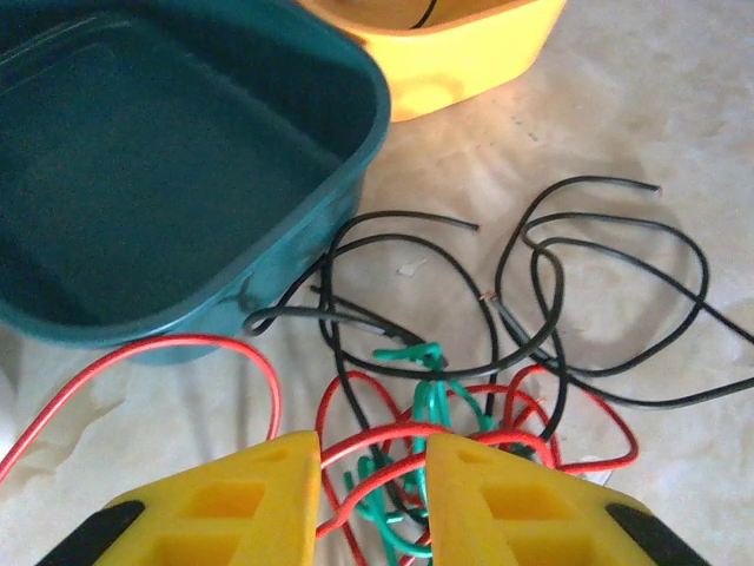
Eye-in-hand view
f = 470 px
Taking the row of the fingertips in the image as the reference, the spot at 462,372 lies above it.
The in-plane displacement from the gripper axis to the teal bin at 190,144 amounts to 97 mm left and 32 mm up.
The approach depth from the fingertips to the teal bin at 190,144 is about 183 mm.
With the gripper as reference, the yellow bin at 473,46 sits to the right.
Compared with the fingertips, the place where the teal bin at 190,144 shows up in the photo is higher.
